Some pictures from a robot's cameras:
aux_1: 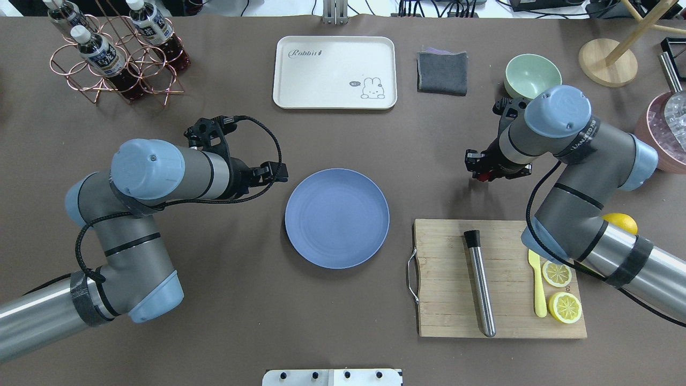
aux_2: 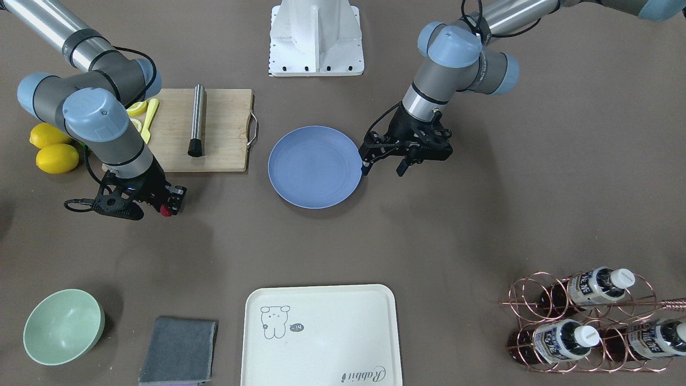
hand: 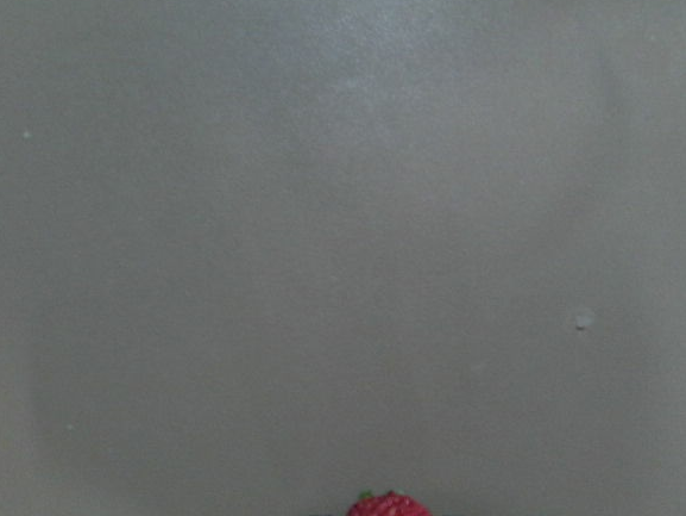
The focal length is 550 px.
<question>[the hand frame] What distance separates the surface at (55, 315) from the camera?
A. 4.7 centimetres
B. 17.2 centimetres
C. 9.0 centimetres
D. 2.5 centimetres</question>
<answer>B. 17.2 centimetres</answer>
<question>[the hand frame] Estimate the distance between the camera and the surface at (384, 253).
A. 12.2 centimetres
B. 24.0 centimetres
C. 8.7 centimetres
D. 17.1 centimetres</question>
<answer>D. 17.1 centimetres</answer>
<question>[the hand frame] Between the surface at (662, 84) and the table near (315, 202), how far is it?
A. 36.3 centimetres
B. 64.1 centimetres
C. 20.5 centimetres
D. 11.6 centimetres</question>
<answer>D. 11.6 centimetres</answer>
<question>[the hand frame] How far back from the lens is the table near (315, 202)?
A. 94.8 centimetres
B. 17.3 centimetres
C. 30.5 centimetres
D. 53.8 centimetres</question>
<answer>B. 17.3 centimetres</answer>
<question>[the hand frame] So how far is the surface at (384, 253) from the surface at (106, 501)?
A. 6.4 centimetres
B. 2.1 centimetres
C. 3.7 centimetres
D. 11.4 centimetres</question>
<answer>D. 11.4 centimetres</answer>
